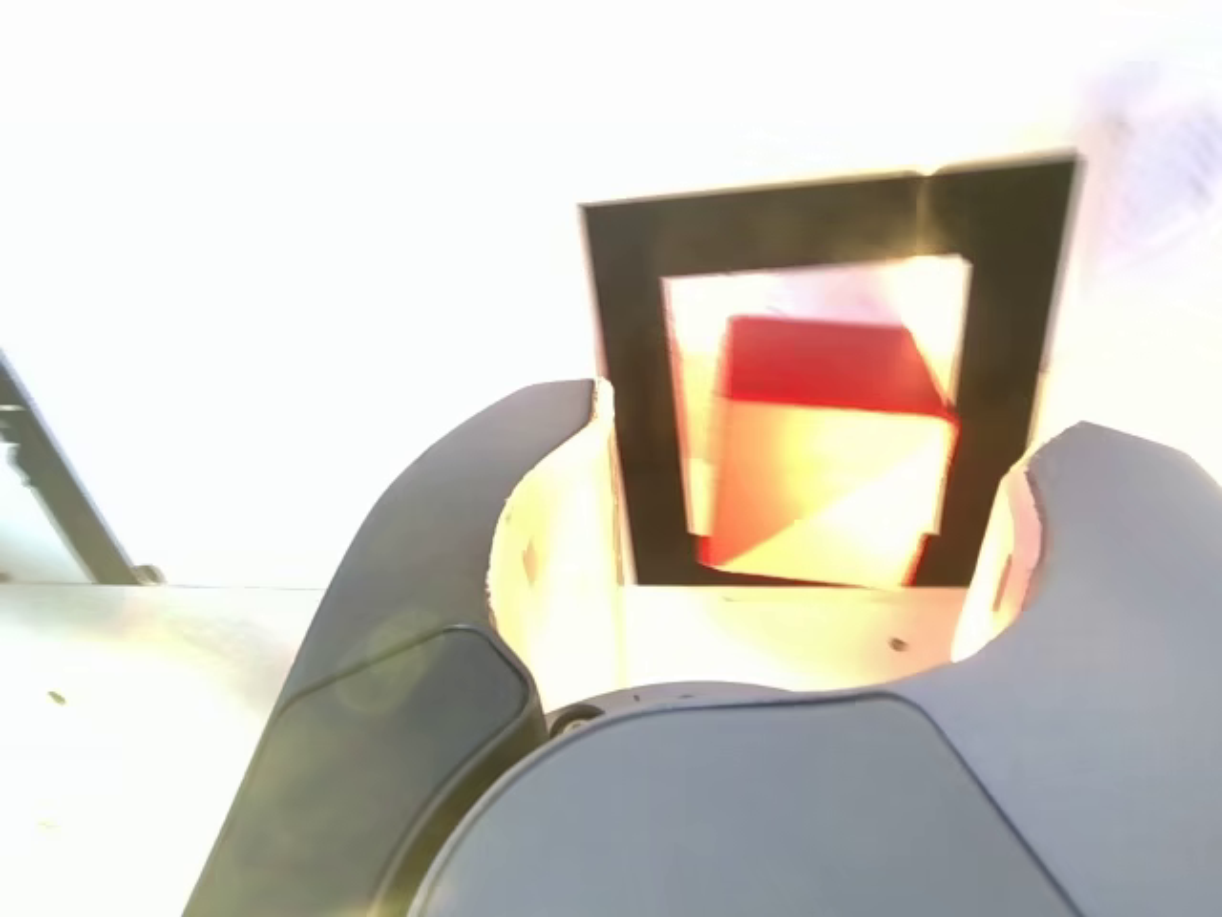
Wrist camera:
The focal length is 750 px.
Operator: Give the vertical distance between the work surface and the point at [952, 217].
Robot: 0.0 inches.
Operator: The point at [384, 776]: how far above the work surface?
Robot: 4.9 inches.
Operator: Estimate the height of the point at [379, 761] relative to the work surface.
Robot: 4.9 inches.
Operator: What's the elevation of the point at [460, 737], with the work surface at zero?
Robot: 4.8 inches.
